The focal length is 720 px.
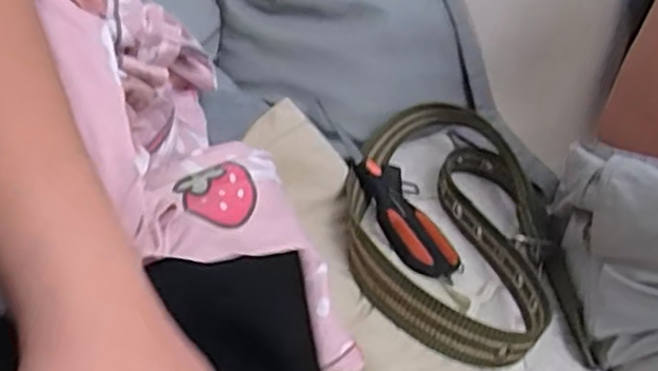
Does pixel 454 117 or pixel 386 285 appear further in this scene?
pixel 454 117

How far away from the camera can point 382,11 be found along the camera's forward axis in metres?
0.747

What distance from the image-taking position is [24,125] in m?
0.259

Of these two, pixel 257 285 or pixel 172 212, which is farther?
pixel 172 212

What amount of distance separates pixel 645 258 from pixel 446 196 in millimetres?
192

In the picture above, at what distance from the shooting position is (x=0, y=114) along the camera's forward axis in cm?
25.5

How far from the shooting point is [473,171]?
0.758m

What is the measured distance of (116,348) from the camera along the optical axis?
237mm

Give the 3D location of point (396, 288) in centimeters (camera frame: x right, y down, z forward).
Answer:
(4.9, 7.4, 52.3)

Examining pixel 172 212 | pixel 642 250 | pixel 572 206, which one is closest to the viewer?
pixel 172 212

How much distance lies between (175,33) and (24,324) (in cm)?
38.0

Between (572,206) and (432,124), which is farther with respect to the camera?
(432,124)

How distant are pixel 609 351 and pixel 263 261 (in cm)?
33.3

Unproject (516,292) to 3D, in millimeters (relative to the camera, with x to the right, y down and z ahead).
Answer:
(159, 91, 617)

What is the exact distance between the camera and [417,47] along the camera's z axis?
0.736 meters

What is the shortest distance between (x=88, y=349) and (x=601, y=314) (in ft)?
1.551

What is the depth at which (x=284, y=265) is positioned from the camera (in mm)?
420

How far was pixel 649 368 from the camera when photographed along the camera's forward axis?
573mm

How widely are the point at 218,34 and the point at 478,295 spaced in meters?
0.370

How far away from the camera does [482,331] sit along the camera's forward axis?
1.656ft

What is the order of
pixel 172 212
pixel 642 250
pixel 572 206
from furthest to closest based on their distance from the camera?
pixel 572 206, pixel 642 250, pixel 172 212

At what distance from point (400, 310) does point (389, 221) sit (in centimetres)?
12.4

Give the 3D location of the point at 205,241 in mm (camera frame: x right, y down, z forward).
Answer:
(-82, 38, 481)
